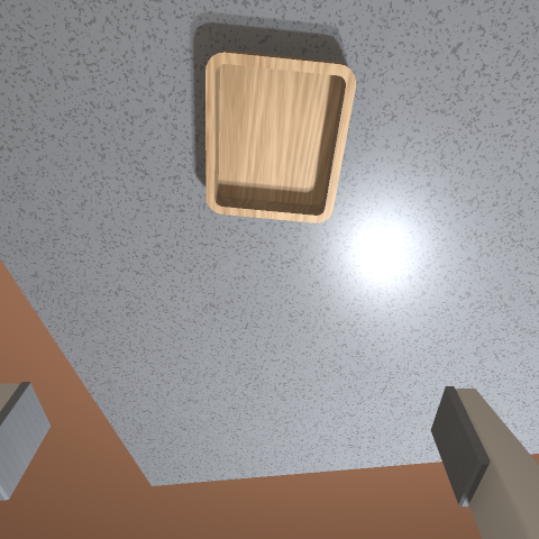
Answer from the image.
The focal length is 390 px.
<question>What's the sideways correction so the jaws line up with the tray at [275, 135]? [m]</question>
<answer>My estimate is 0.007 meters to the right.</answer>
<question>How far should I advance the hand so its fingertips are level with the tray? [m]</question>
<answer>0.286 meters.</answer>
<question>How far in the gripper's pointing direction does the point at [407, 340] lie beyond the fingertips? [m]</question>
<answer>The point at [407, 340] is 0.288 meters ahead.</answer>
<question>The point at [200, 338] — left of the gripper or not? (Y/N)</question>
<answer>Y</answer>
